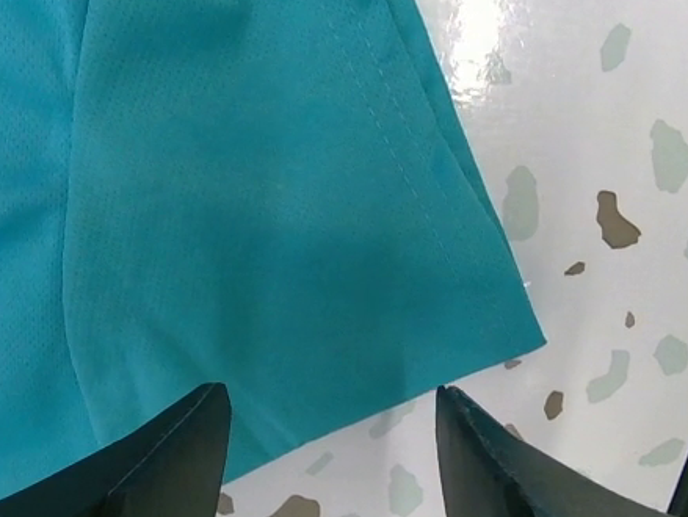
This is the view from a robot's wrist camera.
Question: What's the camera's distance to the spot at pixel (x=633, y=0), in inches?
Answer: 6.2

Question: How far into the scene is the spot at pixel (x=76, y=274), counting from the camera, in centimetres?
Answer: 17.0

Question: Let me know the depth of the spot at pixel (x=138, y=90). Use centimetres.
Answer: 15.7

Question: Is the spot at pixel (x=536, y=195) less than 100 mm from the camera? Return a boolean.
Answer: False

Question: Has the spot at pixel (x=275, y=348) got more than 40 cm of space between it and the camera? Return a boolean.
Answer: False

